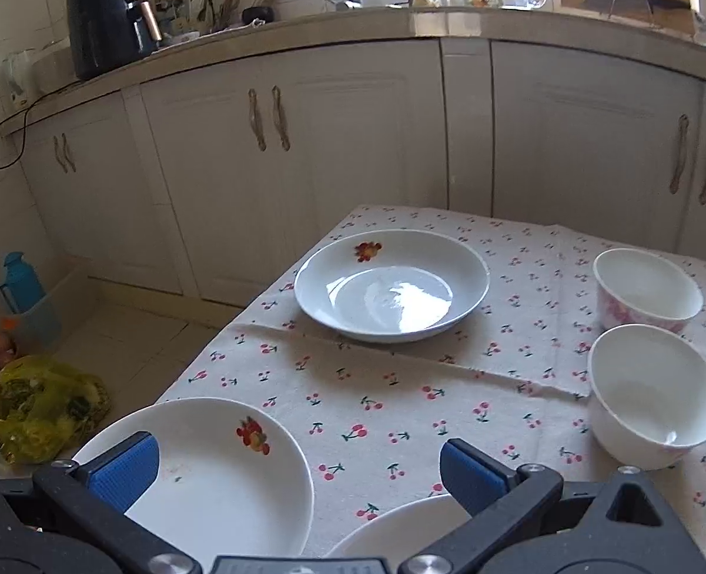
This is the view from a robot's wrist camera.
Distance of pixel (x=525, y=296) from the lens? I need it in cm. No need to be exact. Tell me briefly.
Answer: Maybe 41 centimeters.
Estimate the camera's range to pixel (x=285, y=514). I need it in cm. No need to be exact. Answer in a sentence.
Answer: Its depth is about 22 centimeters.
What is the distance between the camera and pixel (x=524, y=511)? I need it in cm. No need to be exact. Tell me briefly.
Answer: Maybe 7 centimeters.
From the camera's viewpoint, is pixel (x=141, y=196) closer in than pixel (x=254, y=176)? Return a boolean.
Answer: False
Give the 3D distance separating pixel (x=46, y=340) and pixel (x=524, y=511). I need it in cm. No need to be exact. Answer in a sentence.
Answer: It's about 168 centimeters.
